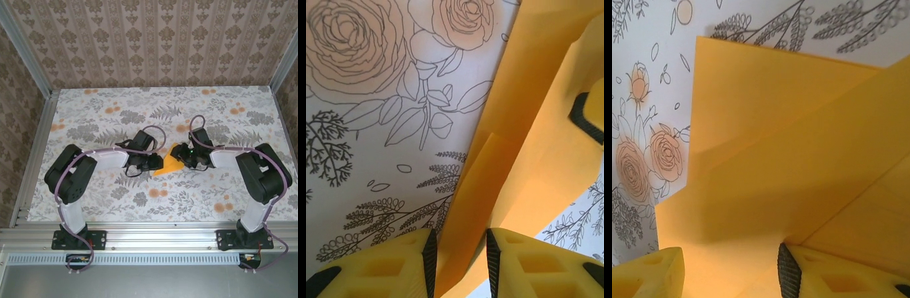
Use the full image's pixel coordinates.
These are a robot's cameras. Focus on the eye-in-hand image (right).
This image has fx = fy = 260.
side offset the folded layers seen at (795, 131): 1.7 centimeters to the right
